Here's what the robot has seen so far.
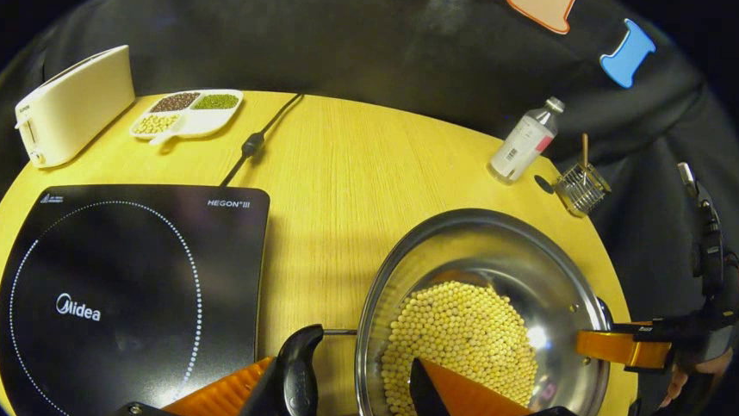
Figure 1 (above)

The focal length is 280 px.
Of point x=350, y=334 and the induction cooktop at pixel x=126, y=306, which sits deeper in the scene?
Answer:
point x=350, y=334
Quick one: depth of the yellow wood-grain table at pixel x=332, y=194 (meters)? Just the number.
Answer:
0.291
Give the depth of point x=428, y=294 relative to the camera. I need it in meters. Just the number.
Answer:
0.225
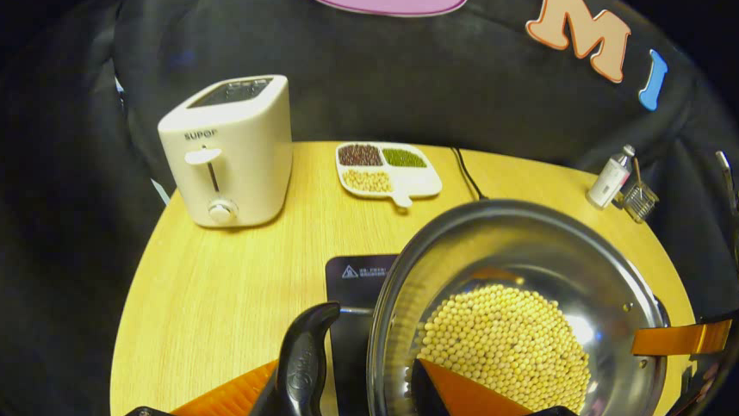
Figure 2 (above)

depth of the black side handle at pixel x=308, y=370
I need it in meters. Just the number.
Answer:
0.095
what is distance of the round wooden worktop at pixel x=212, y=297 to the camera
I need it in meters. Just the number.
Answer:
0.217
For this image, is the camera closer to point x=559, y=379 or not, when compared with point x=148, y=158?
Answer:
yes
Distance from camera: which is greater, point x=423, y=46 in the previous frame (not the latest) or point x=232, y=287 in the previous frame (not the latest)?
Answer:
point x=423, y=46 in the previous frame (not the latest)
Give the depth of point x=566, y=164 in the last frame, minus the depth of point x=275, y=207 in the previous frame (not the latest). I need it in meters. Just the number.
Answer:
0.330
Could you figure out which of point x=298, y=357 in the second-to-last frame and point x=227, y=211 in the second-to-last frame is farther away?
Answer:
point x=227, y=211 in the second-to-last frame
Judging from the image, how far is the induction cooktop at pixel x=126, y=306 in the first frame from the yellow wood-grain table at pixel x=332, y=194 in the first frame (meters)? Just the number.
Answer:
0.228
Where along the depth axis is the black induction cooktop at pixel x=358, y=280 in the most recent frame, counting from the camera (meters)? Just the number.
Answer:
0.212
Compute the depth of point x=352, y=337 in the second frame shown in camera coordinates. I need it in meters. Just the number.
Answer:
0.172
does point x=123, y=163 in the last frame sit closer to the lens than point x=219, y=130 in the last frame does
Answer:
no
